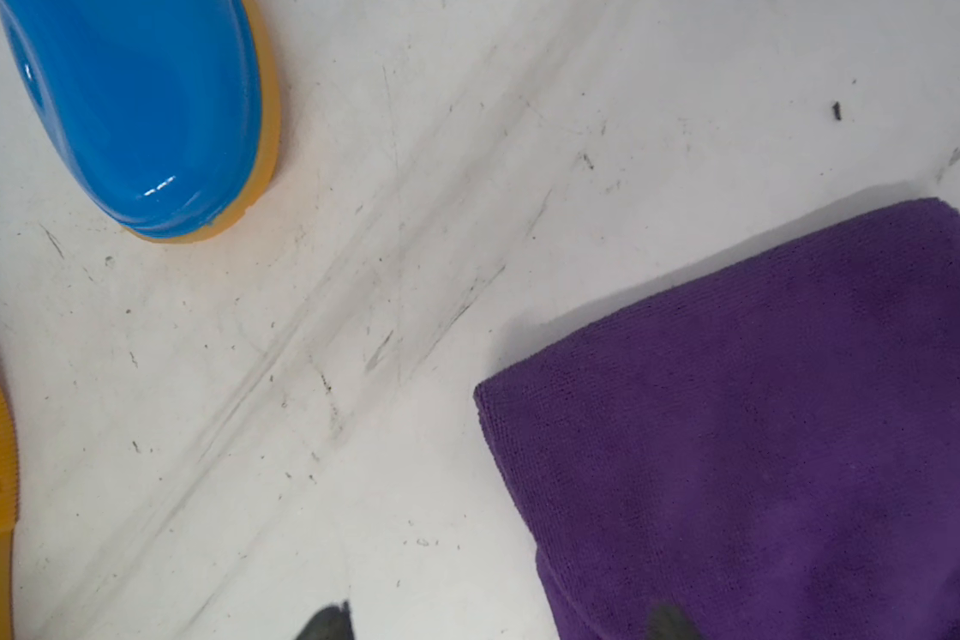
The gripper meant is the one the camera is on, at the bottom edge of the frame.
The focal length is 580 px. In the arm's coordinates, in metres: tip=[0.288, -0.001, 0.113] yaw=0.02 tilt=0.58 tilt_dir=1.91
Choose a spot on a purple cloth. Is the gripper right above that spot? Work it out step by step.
Purple cloth: pixel (768, 437)
Where the gripper would land: (557, 519)
Offset right in the picture ≈ 0.058 m
Offset up in the picture ≈ 0.024 m
Picture right, in the arm's axes = (cos(yaw), sin(yaw)) = (cos(0.02), sin(0.02)) = (1.000, 0.020)
Picture up, in the arm's axes = (-sin(yaw), cos(yaw)) = (-0.020, 1.000)
Move = offset right × picture right + offset up × picture up = 0.058 × (1.000, 0.020) + 0.024 × (-0.020, 1.000) = (0.058, 0.025) m
New position = tip + move = (0.288, -0.001) + (0.058, 0.025) = (0.346, 0.024) m
Length of the move = √(0.058² + 0.025²) = 0.063 m
Lined up (within 0.02 m)? 0.063 ≥ 0.02, so no
